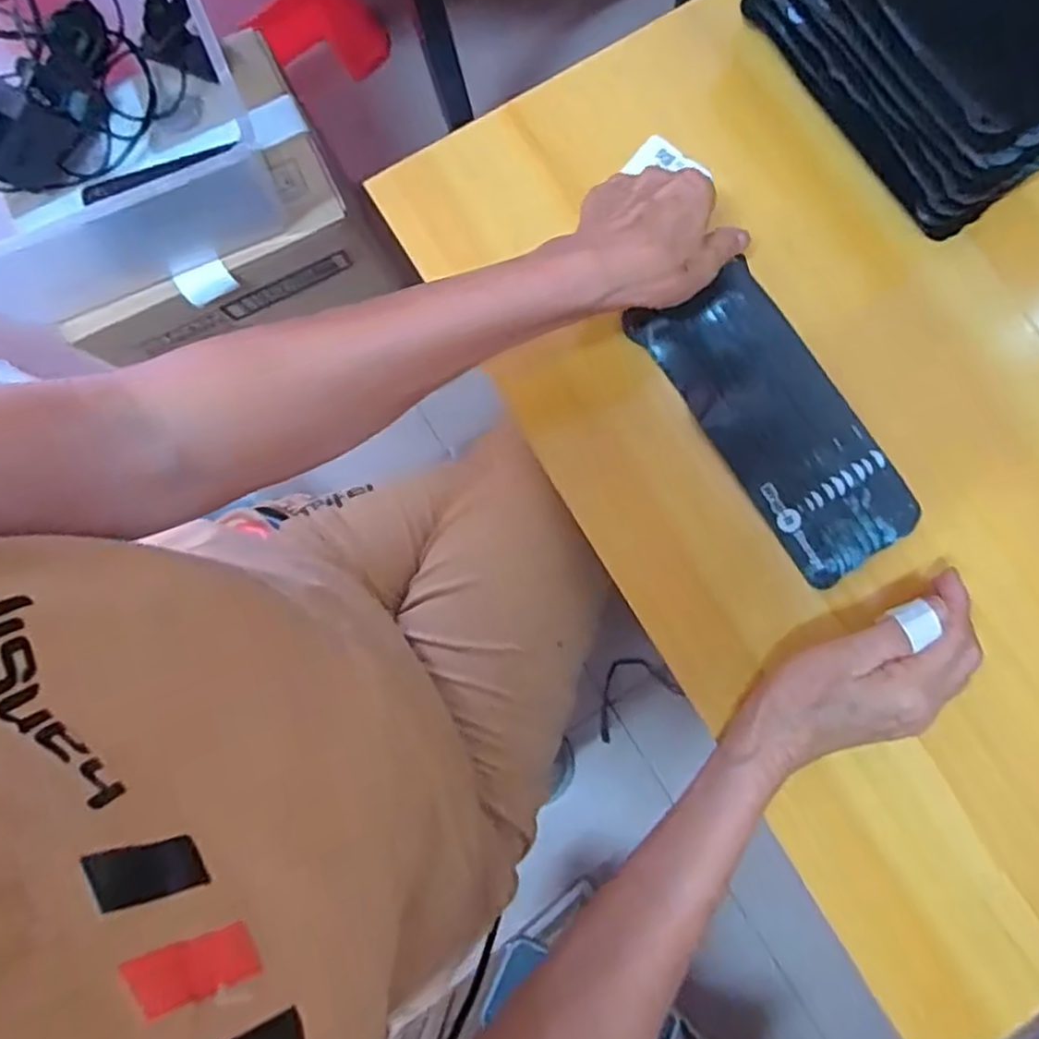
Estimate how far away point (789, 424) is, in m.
0.425
